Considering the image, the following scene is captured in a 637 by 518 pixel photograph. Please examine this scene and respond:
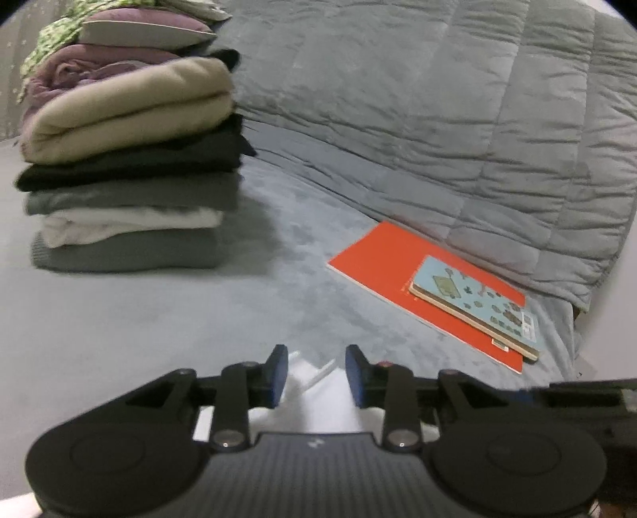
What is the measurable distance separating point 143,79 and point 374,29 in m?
0.487

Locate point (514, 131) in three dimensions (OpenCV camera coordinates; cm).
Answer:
(29.2, -22.0, 32.7)

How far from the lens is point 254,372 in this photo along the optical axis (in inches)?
4.10

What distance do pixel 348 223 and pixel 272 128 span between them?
330mm

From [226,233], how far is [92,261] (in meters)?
0.155

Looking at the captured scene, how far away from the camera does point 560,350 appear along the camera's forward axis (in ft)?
0.882

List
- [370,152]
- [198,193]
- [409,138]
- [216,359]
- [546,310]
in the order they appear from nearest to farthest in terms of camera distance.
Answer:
[216,359]
[198,193]
[546,310]
[409,138]
[370,152]

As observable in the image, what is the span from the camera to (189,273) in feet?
0.840

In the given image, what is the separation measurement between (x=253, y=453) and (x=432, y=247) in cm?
38.6

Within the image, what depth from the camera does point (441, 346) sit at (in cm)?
24.9

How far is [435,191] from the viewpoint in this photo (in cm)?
41.4

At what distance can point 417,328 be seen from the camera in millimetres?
262

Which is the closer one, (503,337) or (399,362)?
(399,362)

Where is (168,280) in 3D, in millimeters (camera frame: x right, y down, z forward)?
(-130, 0, 241)

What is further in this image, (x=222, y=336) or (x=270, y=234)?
(x=270, y=234)

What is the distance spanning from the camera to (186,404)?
0.077m

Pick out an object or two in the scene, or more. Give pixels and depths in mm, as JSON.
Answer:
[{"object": "bed", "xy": [159, 318], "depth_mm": 203}, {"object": "quilted grey comforter", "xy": [438, 99], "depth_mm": 381}, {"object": "light blue notebook", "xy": [473, 302], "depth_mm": 293}, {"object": "orange folder", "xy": [378, 259], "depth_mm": 342}]

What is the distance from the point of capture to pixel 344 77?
1.509ft
